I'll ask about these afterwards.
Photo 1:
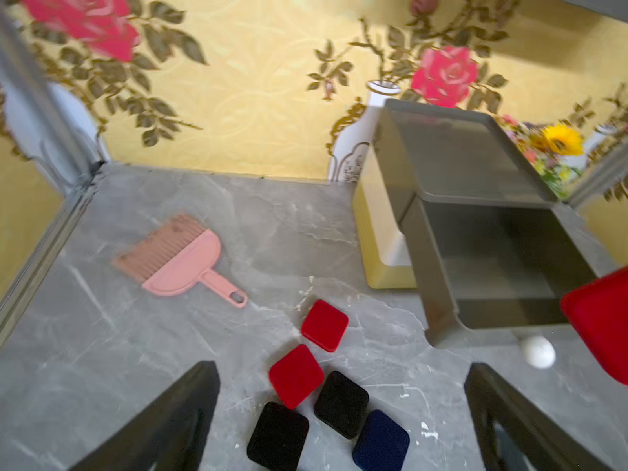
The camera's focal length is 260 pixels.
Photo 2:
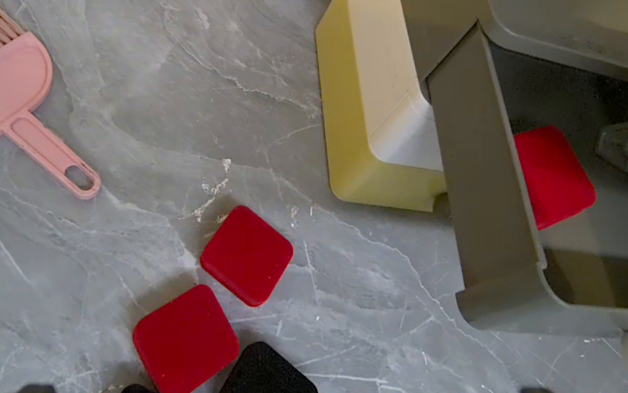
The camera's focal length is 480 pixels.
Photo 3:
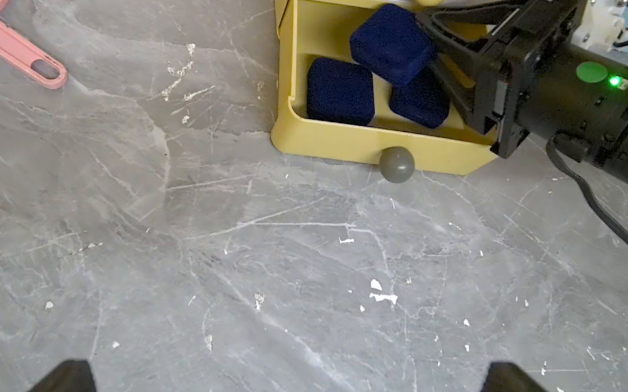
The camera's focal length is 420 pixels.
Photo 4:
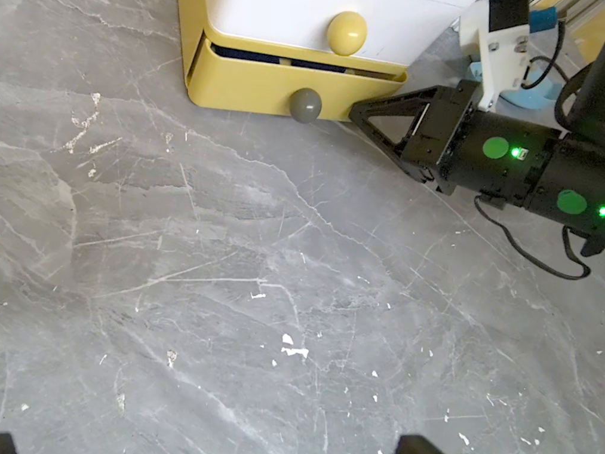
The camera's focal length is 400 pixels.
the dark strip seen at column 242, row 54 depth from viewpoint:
13.4 inches.
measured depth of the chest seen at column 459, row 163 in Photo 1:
13.2 inches.
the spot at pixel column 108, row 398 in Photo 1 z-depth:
13.0 inches.
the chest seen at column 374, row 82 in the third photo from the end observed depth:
15.0 inches.
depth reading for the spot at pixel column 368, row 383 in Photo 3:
12.9 inches.
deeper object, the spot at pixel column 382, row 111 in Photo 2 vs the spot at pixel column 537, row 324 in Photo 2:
The spot at pixel column 382, row 111 in Photo 2.
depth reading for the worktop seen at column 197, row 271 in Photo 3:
12.2 inches.
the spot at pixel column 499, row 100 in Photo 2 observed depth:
10.2 inches.
